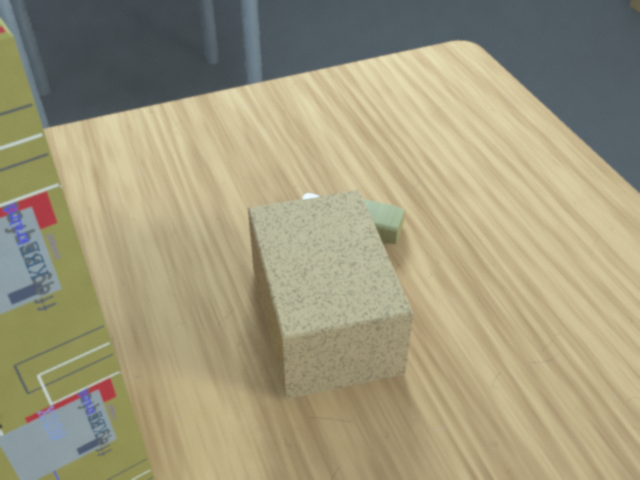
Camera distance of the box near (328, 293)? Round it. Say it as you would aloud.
twenty-nine centimetres
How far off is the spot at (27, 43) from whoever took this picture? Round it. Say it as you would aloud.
one hundred fifty-three centimetres
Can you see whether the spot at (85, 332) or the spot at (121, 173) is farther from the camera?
the spot at (121, 173)
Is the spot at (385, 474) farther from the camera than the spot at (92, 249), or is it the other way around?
the spot at (92, 249)
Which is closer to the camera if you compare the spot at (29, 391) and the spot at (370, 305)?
the spot at (29, 391)
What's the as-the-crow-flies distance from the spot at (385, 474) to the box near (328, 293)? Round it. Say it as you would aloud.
seven centimetres
